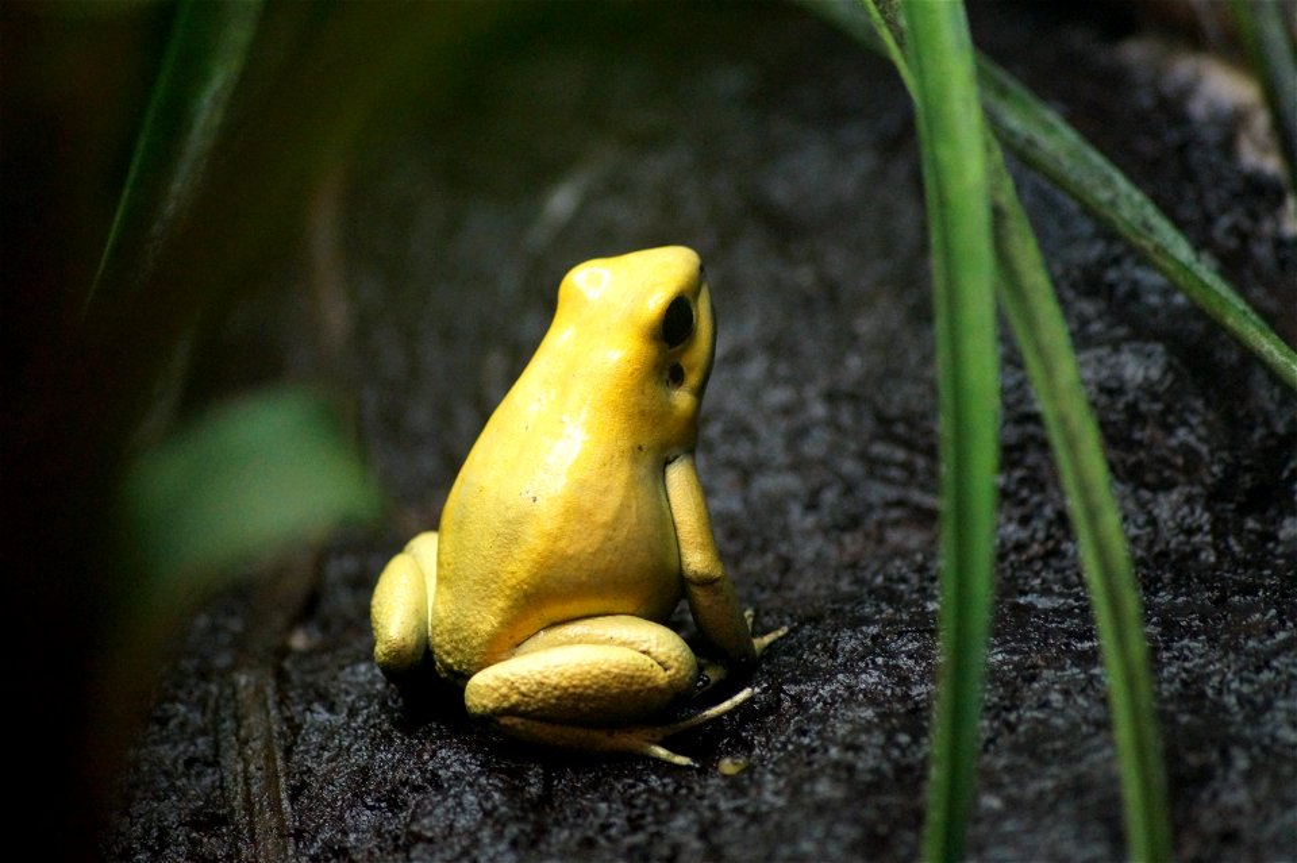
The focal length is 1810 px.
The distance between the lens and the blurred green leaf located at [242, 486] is 12.0cm.
